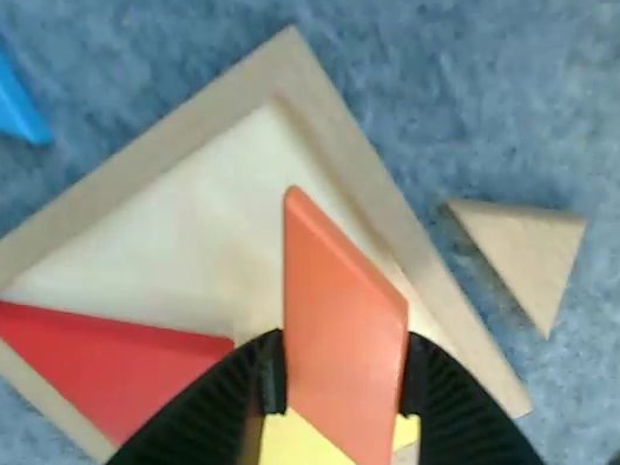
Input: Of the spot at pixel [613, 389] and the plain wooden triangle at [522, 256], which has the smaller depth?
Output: the plain wooden triangle at [522, 256]
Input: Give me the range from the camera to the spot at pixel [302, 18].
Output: about 12.2 cm
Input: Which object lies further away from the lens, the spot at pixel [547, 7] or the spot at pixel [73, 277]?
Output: the spot at pixel [73, 277]
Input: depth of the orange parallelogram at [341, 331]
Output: about 10.9 cm
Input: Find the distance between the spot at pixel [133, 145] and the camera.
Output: about 12.8 cm
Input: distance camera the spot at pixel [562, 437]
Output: about 15.9 cm
